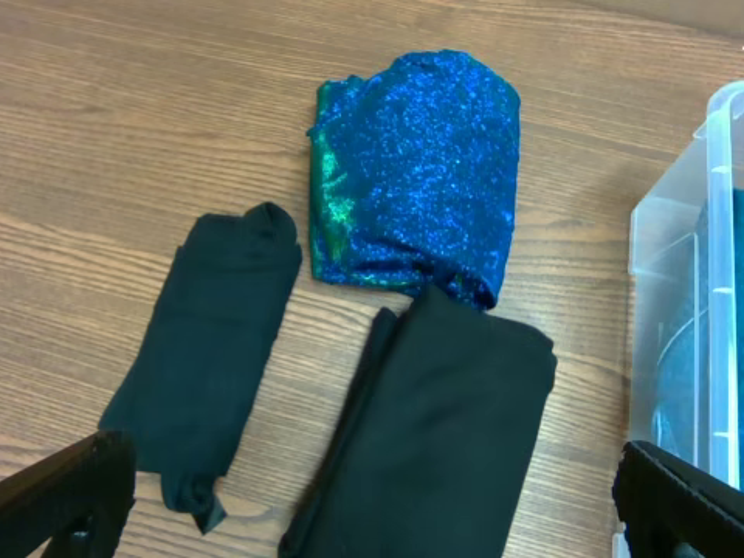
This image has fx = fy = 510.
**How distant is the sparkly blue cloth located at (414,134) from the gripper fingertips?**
~13 in

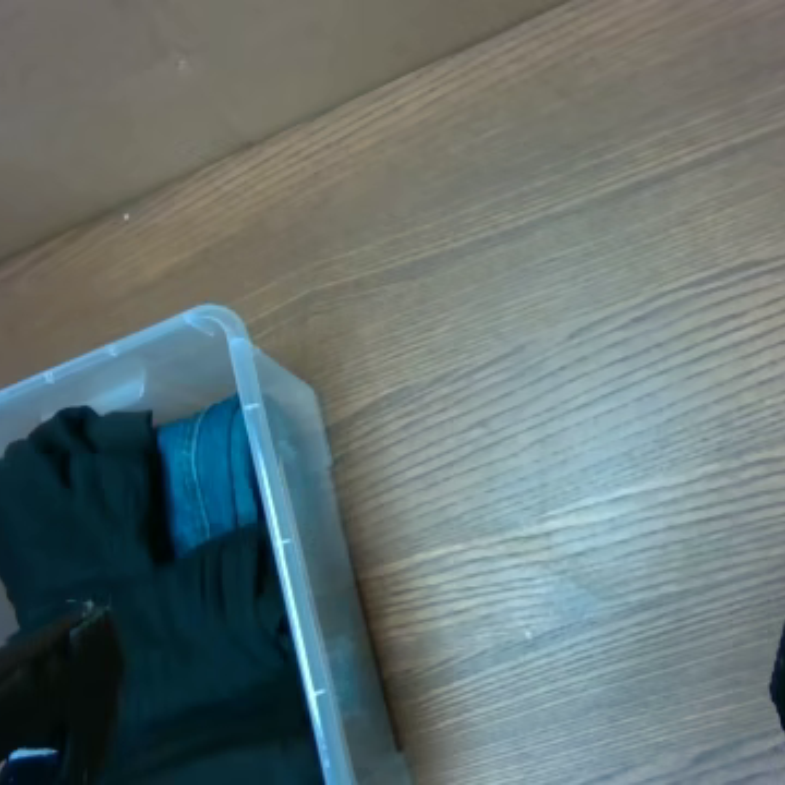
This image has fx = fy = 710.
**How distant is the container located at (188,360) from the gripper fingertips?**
~16 in

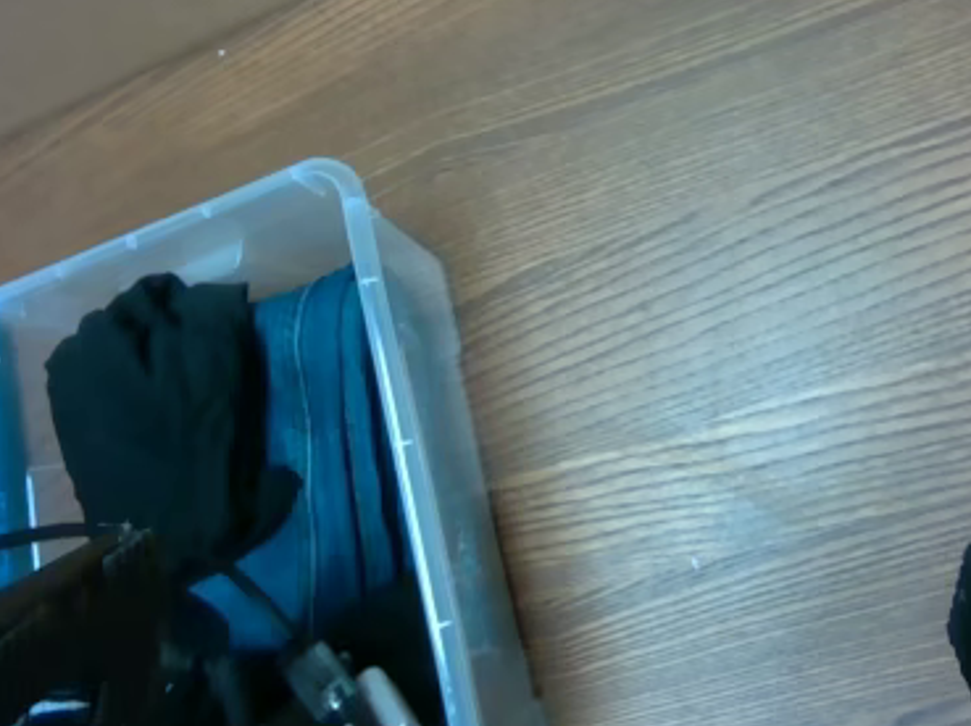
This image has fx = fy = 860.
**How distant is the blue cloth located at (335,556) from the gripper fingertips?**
~16 in

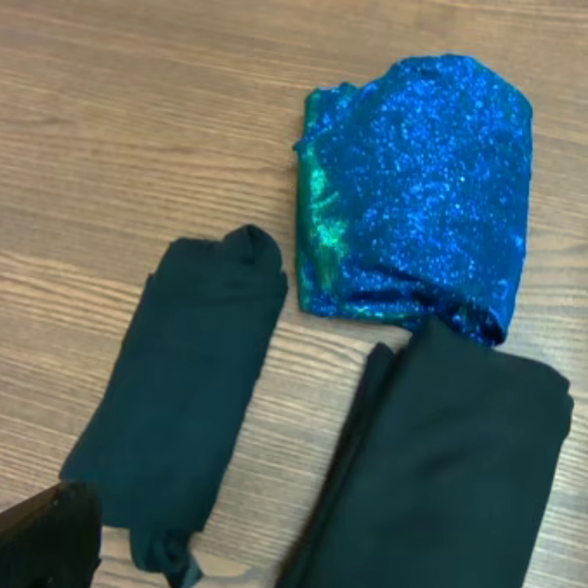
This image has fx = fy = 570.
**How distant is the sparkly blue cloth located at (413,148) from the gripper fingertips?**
~12 in

